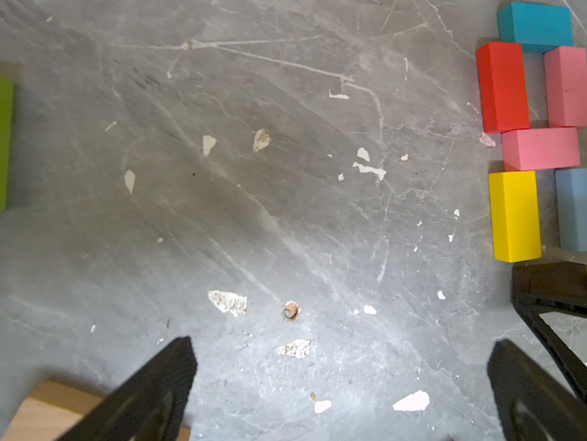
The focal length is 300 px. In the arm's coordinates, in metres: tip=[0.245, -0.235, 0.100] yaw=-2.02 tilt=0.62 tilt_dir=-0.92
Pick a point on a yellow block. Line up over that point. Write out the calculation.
Yellow block: at (513, 185)
Where the gripper would land: (288, 284)
Error right in the picture ≈ 0.160 m
Error up in the picture ≈ 0.058 m
Picture right, in the arm's axes = (cos(yaw), sin(yaw)) = (cos(-2.02), sin(-2.02)) = (-0.434, -0.901)
Picture up, in the arm's axes = (-sin(yaw), cos(yaw)) = (0.901, -0.434)
Move = error right × picture right + error up × picture up = 0.160 × (-0.434, -0.901) + 0.058 × (0.901, -0.434) = (-0.017, -0.169) m
Goal = tip + move = (0.245, -0.235) + (-0.017, -0.169) = (0.228, -0.404) m
Distance to move = √((-0.017)² + (-0.169)²) = 0.170 m
Lined up to begin with (within 0.02 m)? 0.170 ≥ 0.02, so no
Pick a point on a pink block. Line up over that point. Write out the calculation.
Pink block: at (568, 98)
Where the gripper would land: (288, 284)
Error right in the picture ≈ 0.217 m
Error up in the picture ≈ 0.123 m
Picture right, in the arm's axes = (cos(yaw), sin(yaw)) = (cos(-2.02), sin(-2.02)) = (-0.434, -0.901)
Picture up, in the arm's axes = (-sin(yaw), cos(yaw)) = (0.901, -0.434)
Move = error right × picture right + error up × picture up = 0.217 × (-0.434, -0.901) + 0.123 × (0.901, -0.434) = (0.017, -0.249) m
Goal = tip + move = (0.245, -0.235) + (0.017, -0.249) = (0.262, -0.484) m
Distance to move = √(0.017² + (-0.249)²) = 0.250 m
Lined up to begin with (within 0.02 m)? 0.250 ≥ 0.02, so no
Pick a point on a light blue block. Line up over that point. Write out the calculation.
Light blue block: at (577, 183)
Where the gripper would land: (288, 284)
Error right in the picture ≈ 0.223 m
Error up in the picture ≈ 0.060 m
Picture right, in the arm's axes = (cos(yaw), sin(yaw)) = (cos(-2.02), sin(-2.02)) = (-0.434, -0.901)
Picture up, in the arm's axes = (-sin(yaw), cos(yaw)) = (0.901, -0.434)
Move = error right × picture right + error up × picture up = 0.223 × (-0.434, -0.901) + 0.060 × (0.901, -0.434) = (-0.043, -0.227) m
Goal = tip + move = (0.245, -0.235) + (-0.043, -0.227) = (0.202, -0.462) m
Distance to move = √((-0.043)² + (-0.227)²) = 0.231 m
Lined up to begin with (within 0.02 m)? 0.231 ≥ 0.02, so no
